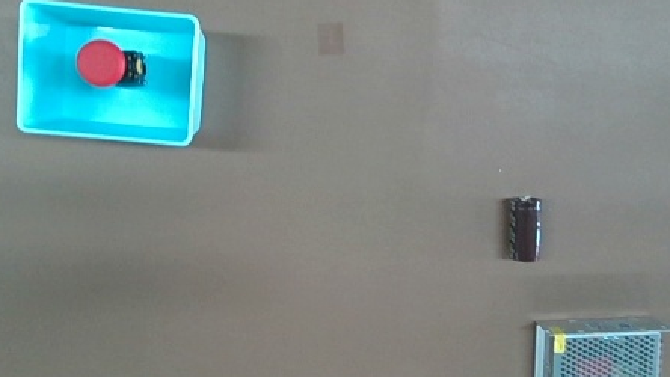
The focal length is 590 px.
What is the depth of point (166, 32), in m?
0.547
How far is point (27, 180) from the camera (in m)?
0.561
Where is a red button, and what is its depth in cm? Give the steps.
Pixel: (103, 62)
Edges: (77, 63), (126, 63)
Span in pixels = 126 − 77 = 49 px
Actual span ≈ 3.9 cm
Depth = focal length × actual span / span in pixels = 590 × 3.9 / 49 = 47.0 cm
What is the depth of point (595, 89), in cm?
57.7
